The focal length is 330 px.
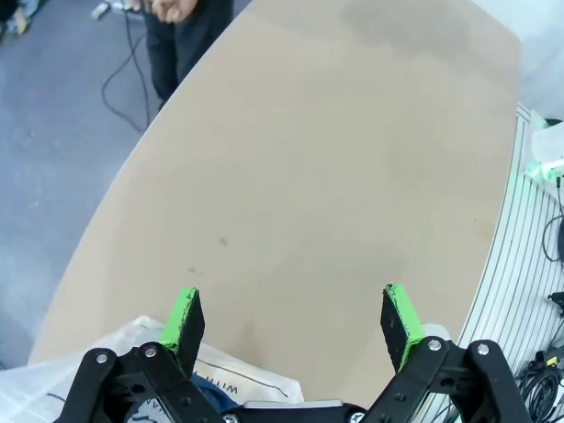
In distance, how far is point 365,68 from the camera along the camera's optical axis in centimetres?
54.6

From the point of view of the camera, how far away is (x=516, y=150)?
738mm

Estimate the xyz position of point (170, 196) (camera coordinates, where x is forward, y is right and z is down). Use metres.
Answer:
(0.461, -0.161, -0.021)

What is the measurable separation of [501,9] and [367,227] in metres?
0.718

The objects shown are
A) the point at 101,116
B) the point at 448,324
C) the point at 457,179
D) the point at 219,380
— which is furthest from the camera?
the point at 101,116

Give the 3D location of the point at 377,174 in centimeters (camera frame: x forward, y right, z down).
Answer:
(50.5, 15.0, -5.8)

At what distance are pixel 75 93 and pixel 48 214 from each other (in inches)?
24.39

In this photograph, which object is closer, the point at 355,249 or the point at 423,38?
the point at 355,249

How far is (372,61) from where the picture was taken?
55.1 cm

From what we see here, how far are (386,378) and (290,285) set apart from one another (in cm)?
20.8

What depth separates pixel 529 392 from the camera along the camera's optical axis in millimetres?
563

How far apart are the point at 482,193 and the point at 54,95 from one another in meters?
1.831

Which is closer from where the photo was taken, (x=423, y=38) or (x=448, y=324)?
(x=448, y=324)

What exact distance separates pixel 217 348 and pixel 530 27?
39.99 inches

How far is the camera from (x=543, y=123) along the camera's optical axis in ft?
2.527

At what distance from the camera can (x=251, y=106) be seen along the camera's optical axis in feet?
1.652

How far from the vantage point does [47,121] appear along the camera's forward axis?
1328mm

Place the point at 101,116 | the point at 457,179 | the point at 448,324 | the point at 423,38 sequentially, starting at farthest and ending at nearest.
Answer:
the point at 101,116 → the point at 423,38 → the point at 457,179 → the point at 448,324

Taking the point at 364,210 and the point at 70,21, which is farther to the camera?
the point at 70,21

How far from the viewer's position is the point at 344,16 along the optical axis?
56.8cm

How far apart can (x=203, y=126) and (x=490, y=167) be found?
517 mm

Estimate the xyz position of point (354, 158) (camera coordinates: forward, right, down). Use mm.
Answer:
(505, 112, -83)

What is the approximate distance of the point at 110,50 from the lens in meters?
1.441
